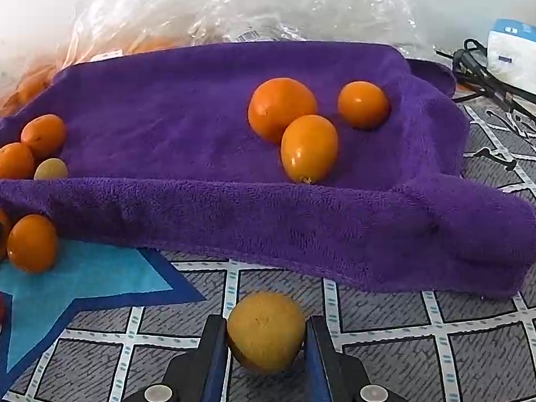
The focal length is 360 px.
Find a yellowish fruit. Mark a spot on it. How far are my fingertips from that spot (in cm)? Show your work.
Where the fingertips would meet: pixel (268, 334), depth ≈ 12.9 cm
Yellowish fruit: pixel (265, 333), depth ≈ 10.7 cm
Ahead = object depth − fingertip depth = 10.7 − 12.9 = -2.2 cm
Right of the fingertips ≈ -0.1 cm
Down from the fingertips ≈ -0.7 cm
Total distance = √(ahead² + right² + down²) = √((-2.2)² + (-0.1)² + (-0.7)²) = 2.3 cm
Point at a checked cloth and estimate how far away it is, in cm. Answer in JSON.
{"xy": [492, 391], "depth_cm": 10.6}
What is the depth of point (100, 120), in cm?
28.4
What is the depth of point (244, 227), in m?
0.153
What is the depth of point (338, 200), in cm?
13.6
